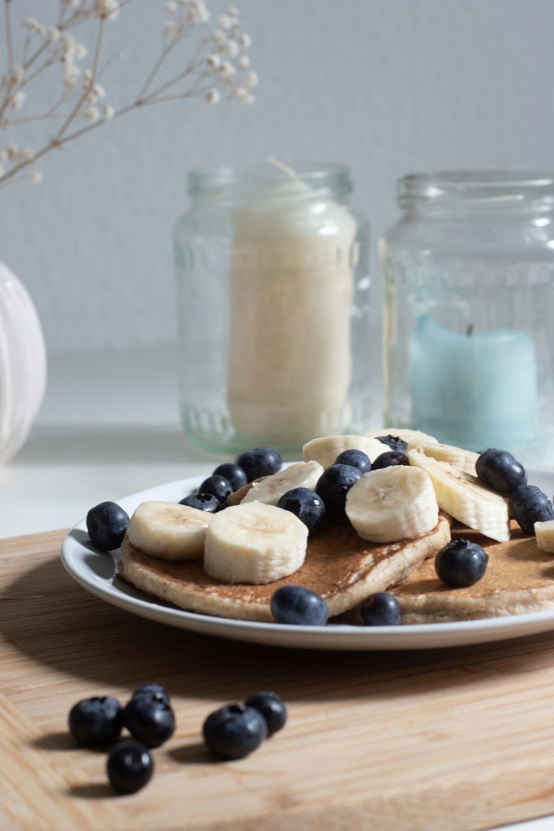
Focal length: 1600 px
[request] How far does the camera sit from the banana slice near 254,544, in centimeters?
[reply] It's roughly 46.9 centimeters from the lens.
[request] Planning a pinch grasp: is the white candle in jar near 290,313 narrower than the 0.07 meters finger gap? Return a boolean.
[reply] true
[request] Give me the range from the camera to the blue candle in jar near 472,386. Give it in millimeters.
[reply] Depth: 679 millimeters.
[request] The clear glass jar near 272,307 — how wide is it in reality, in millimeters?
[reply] 83 millimeters wide.
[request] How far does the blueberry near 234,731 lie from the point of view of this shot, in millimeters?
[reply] It's about 414 millimeters away.
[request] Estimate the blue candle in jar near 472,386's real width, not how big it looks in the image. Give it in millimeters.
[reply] Roughly 55 millimeters.
